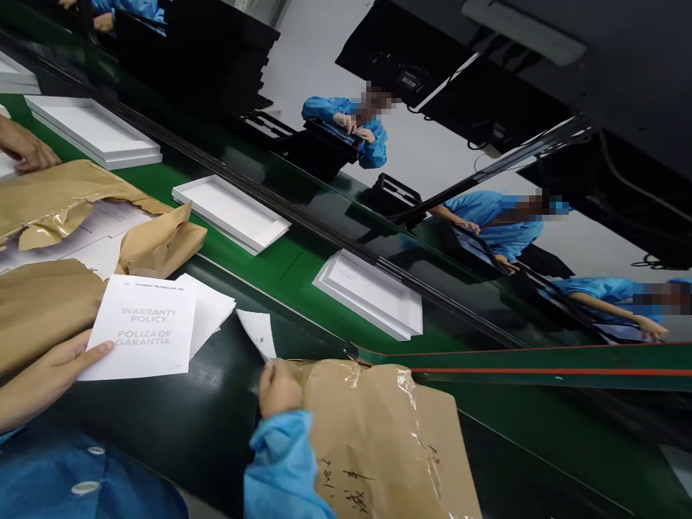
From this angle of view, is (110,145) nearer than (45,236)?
No

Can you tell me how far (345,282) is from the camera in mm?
680

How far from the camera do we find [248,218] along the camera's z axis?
571 millimetres

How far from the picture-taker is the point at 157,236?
24.8 centimetres

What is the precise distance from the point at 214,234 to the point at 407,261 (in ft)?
5.512

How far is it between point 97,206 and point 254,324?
0.440 metres

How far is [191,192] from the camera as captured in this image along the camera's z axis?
49.8cm

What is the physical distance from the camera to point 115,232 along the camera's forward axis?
0.279 m

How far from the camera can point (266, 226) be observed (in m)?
0.592

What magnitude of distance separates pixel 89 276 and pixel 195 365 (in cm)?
27.8

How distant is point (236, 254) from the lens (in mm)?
576

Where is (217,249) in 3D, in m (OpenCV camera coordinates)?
(-0.333, -0.035, 0.545)

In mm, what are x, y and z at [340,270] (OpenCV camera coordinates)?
(-19, 41, 714)

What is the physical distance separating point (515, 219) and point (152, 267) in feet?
6.584

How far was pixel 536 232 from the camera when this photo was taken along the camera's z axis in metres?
1.951

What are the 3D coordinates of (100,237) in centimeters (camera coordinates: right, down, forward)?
(-40.6, -5.0, 25.9)

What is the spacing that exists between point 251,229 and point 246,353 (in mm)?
383

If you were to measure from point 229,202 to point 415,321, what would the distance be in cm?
68.0

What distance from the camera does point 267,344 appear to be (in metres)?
0.452
